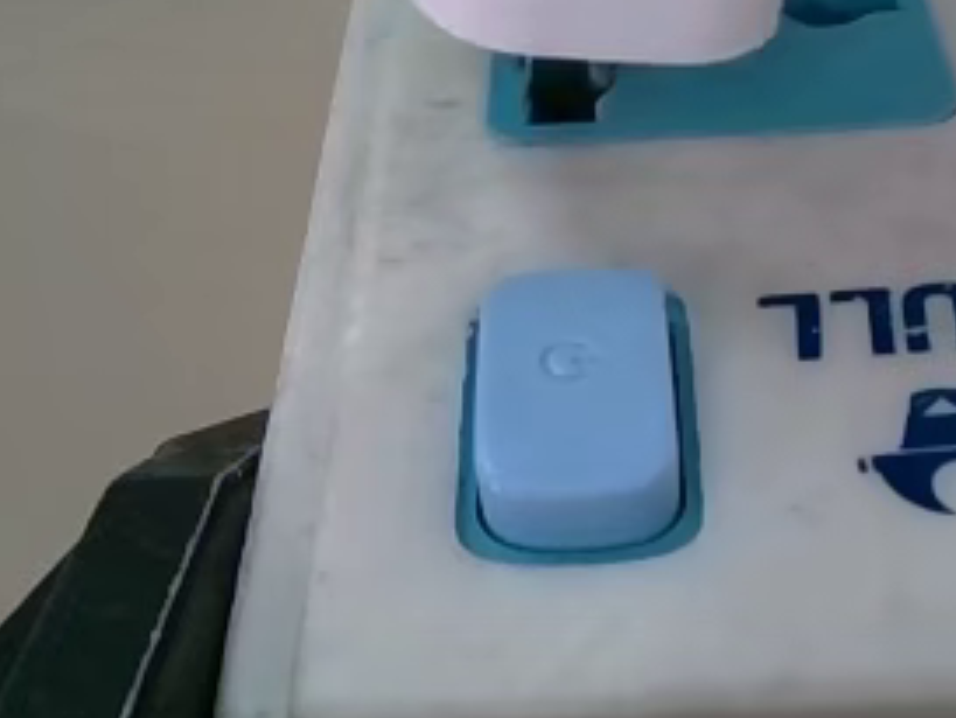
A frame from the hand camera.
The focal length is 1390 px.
Question: Planning a pinch grasp on the pale blue switch at column 579, row 450: how wide is it? Reply in plain English.
Answer: From the image, the width of the pale blue switch at column 579, row 450 is estimated at 11 millimeters.

Question: From this vantage point, how far off is the pale blue switch at column 579, row 450? Reply in plain English.
Answer: The distance from the camera to the pale blue switch at column 579, row 450 is 70 millimeters.

